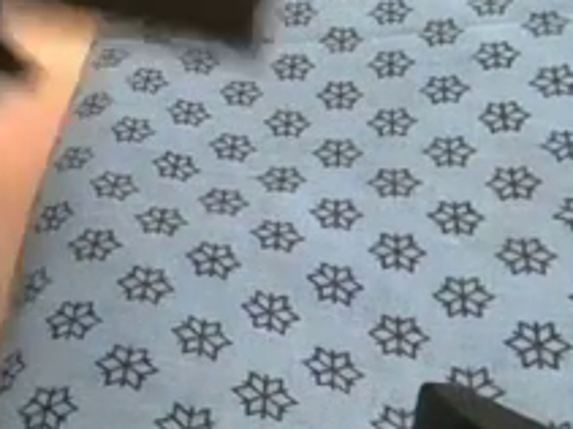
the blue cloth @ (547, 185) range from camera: 6.6 inches.
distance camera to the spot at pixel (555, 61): 7.5 inches.
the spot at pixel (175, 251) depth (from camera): 6.0 inches.
